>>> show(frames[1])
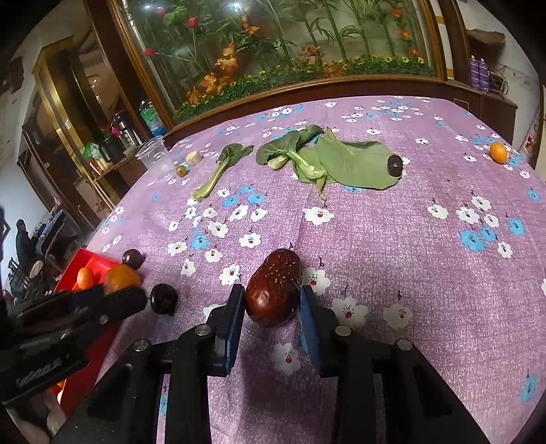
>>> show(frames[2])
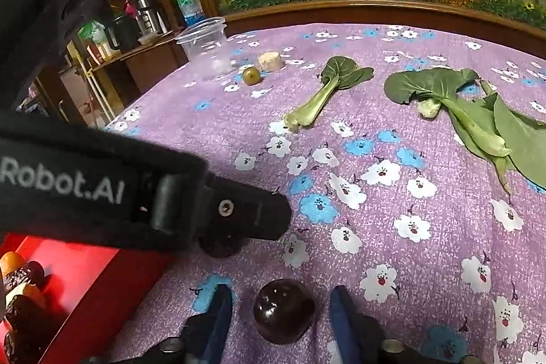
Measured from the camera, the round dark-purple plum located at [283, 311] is 10.8 centimeters away.
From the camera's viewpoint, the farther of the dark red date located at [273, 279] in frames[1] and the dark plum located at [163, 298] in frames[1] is the dark plum.
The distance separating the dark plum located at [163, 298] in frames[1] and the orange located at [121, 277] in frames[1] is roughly 4.8 centimeters.
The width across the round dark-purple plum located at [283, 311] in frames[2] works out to 2.6 centimeters.
